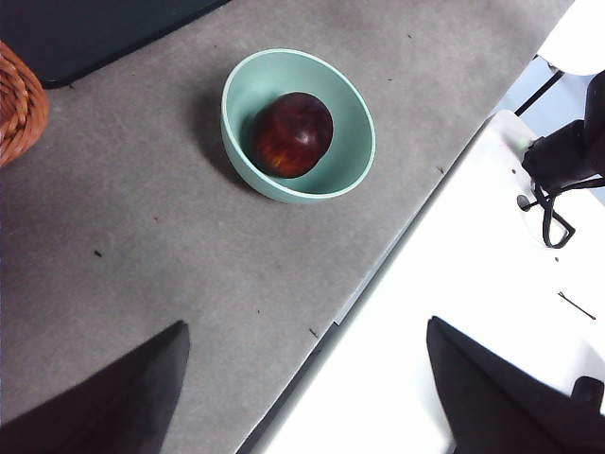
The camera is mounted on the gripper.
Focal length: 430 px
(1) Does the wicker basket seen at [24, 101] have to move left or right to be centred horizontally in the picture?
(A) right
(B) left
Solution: A
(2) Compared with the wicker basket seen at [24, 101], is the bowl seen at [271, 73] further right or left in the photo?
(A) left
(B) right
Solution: B
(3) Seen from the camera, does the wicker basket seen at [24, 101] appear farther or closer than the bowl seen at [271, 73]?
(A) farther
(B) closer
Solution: B
